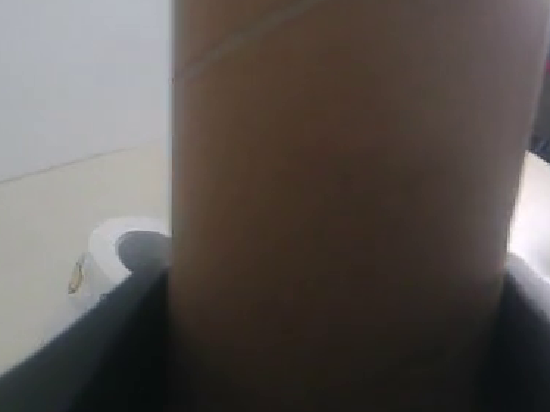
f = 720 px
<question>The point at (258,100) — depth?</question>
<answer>86 mm, roughly.</answer>
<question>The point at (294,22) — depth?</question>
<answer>81 mm, roughly.</answer>
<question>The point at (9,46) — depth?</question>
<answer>697 mm, roughly.</answer>
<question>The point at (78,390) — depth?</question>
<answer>87 mm, roughly.</answer>
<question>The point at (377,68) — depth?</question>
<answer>81 mm, roughly.</answer>
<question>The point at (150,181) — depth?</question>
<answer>987 mm, roughly.</answer>
